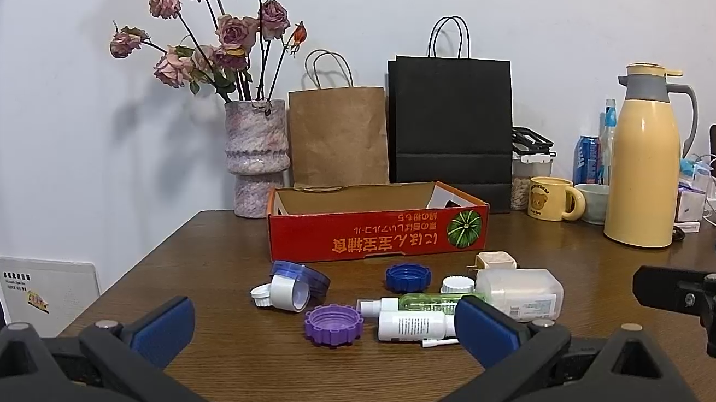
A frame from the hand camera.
Prompt: Does moving the yellow thermos leftward, as the camera sees it, eat into the gap between it and the white spray bottle at column 415, row 325?
Response: Yes

Prompt: In the horizontal range covered by the green bottle at column 429, row 302 and the yellow thermos, is the yellow thermos at the left or right end?
Response: Right

Prompt: With x counting up from the image's left edge, would assigning the yellow mug's x to the purple lid at column 333, row 324 by mistake give an x that is too large or too small?
Response: Too large

Prompt: Does a band rising from the image's bottom edge touch the purple lid at column 333, row 324 before it touches the yellow mug?
Response: Yes

Prompt: Sweeping the gripper from the image's left edge toward its right edge, which object does it meet first, the white spray bottle at column 415, row 325 or the yellow mug?
Response: The white spray bottle

